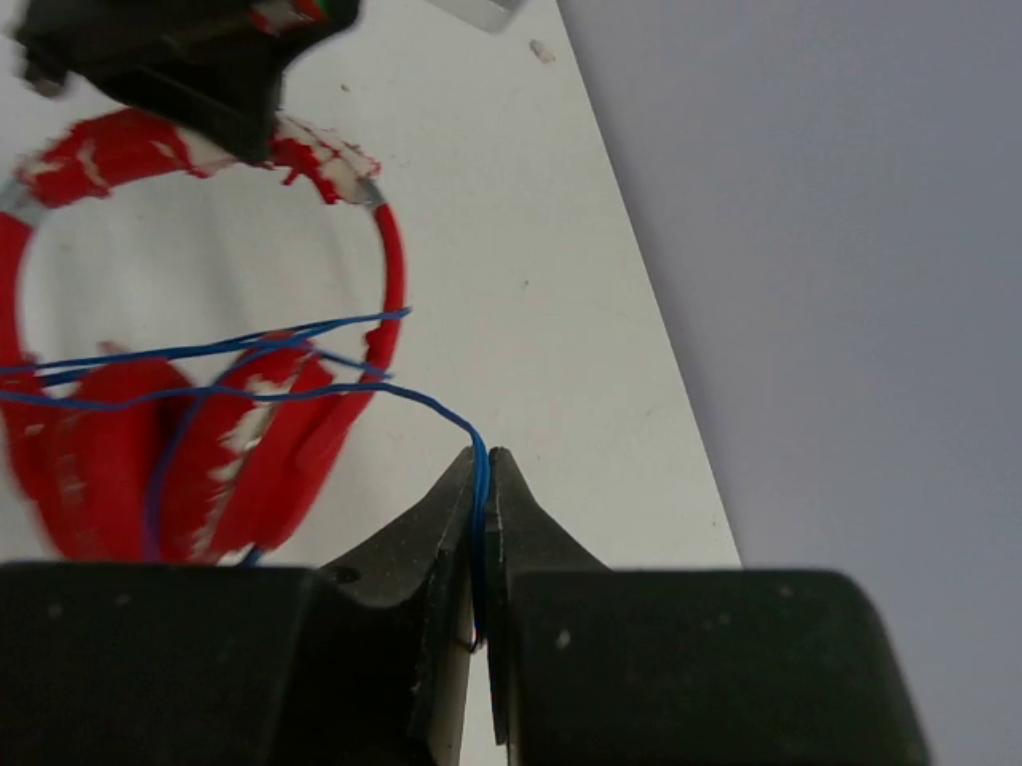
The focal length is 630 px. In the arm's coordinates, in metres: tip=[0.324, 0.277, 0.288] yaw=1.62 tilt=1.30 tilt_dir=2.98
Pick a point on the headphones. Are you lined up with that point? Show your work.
Headphones: at (208, 447)
Where the gripper would land, going straight down: (216, 546)
Offset right in the image: about -0.041 m
Offset up in the image: about 0.019 m
Image right, in the arm's axes = (cos(yaw), sin(yaw)) = (cos(1.62), sin(1.62)) = (-0.049, 0.999)
Image up, in the arm's axes = (-sin(yaw), cos(yaw)) = (-0.999, -0.049)
Move = offset right * image right + offset up * image up = -0.041 * (-0.049, 0.999) + 0.019 * (-0.999, -0.049) = (-0.017, -0.042) m
Target = tip + move = (0.324, 0.277) + (-0.017, -0.042) = (0.307, 0.235) m
Distance to move = sqrt((-0.017)^2 + (-0.042)^2) = 0.045 m
Lined up (within 0.02 m)? 0.045 >= 0.02, so no
